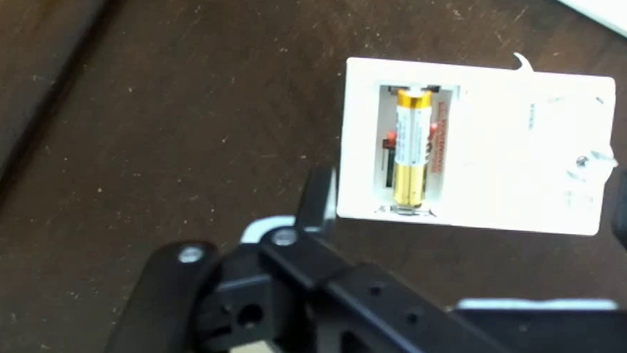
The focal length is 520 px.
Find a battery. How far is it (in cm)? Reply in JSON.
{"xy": [413, 98], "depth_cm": 21.7}
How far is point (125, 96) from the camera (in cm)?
25.7
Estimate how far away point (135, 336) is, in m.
0.085
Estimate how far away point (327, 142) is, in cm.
26.1
